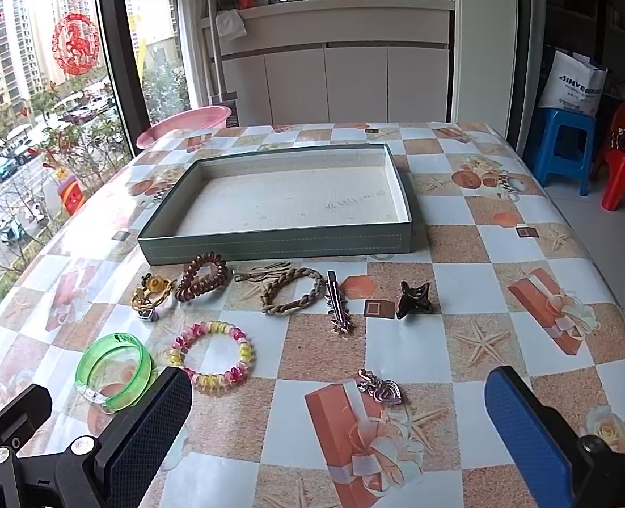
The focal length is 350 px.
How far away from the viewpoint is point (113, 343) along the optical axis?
284 millimetres

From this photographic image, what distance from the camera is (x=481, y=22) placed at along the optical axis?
1099 millimetres

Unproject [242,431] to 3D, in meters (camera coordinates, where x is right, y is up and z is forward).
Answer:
(-0.050, -0.120, 0.213)

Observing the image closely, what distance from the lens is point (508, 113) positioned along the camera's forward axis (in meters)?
1.328

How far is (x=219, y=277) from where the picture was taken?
1.084 ft

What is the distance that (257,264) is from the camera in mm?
351

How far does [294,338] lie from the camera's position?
0.903ft

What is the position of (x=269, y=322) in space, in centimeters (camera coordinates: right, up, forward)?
(-3.7, -5.8, 29.0)

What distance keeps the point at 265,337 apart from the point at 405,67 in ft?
5.064

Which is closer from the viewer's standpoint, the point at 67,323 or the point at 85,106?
the point at 67,323

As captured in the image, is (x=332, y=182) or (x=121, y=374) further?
(x=332, y=182)

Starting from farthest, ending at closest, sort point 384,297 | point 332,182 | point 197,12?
1. point 197,12
2. point 332,182
3. point 384,297

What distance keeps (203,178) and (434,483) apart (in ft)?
1.642

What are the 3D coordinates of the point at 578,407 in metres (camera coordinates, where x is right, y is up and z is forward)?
(0.193, -0.111, 0.181)

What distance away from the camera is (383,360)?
0.249 meters

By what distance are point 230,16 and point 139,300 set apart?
155.6 centimetres

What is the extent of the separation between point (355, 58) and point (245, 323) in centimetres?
151.2

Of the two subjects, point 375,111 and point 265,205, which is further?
point 375,111

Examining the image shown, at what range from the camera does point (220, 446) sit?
204mm

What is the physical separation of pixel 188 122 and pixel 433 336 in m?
1.443

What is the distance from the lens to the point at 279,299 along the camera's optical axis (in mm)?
312

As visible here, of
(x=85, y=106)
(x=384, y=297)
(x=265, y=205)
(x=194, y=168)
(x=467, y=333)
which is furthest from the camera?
(x=85, y=106)

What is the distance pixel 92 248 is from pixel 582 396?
1.827 ft
